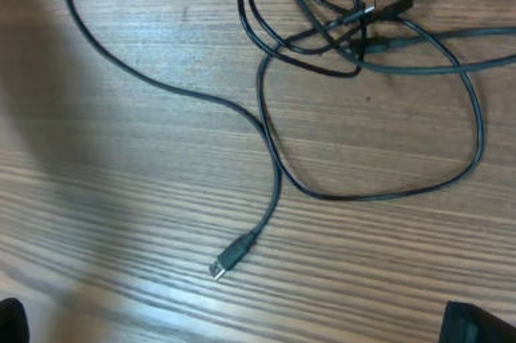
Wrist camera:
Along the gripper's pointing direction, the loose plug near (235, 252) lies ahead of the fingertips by 20.8 centimeters.
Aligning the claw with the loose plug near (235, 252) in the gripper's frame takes 0.6 centimeters left and 13.2 centimeters down.
